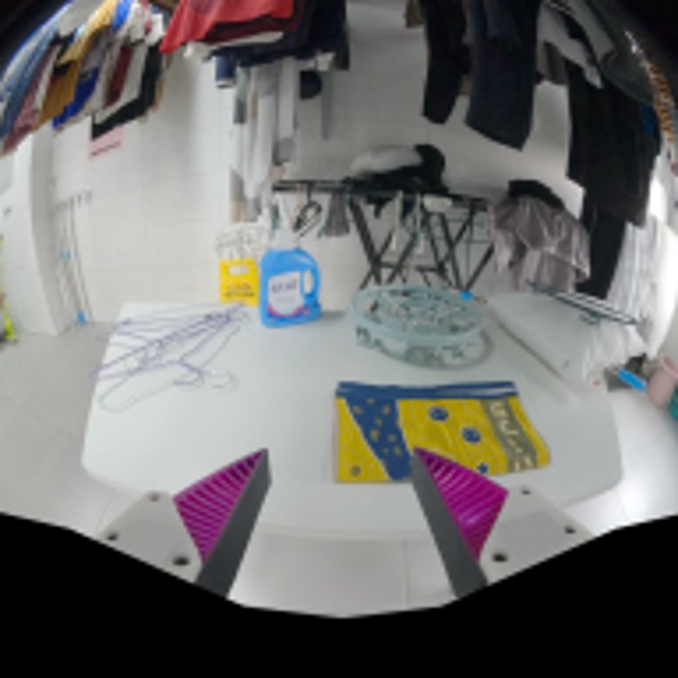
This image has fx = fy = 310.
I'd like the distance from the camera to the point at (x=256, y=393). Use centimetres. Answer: 52.4
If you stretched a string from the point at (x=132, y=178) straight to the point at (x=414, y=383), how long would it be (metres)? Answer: 2.157
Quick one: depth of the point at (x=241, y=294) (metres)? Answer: 1.716
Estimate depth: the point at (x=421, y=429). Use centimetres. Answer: 45.1
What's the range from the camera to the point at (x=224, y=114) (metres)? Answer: 1.358
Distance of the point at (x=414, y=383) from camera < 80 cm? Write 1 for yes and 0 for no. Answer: 1
